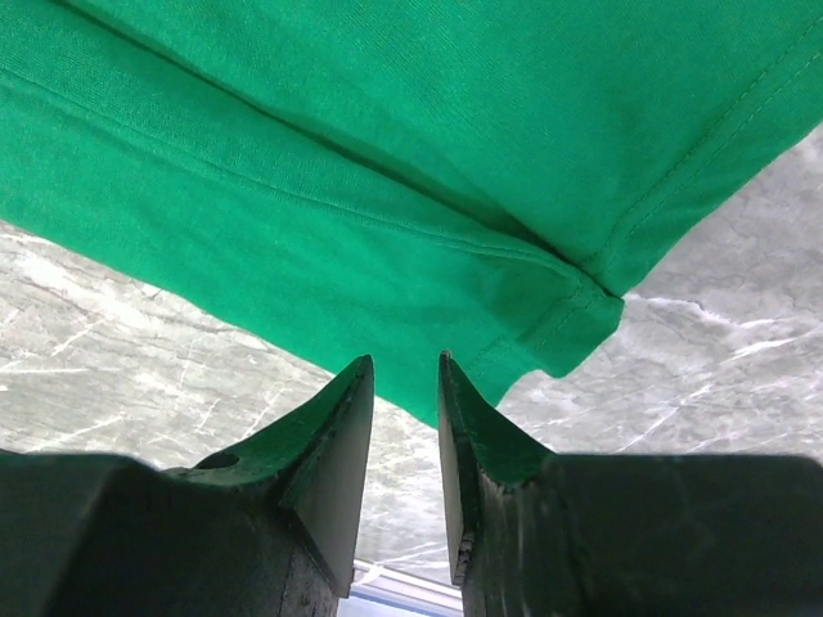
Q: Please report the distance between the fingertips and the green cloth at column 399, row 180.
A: 0.058 m
